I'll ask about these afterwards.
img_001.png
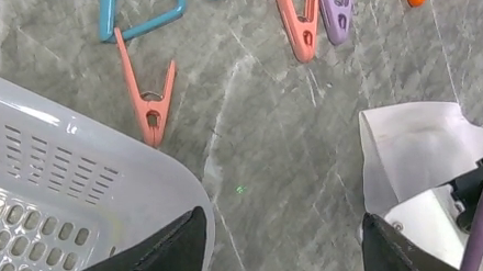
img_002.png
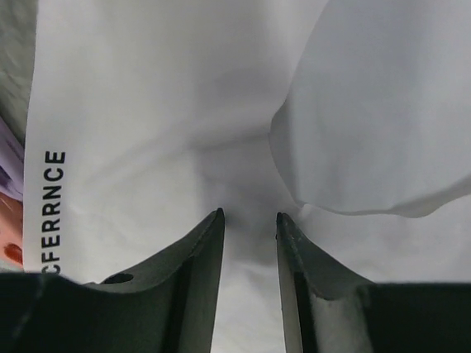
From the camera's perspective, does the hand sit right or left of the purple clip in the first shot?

left

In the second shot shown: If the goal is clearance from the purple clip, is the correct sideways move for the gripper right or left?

right

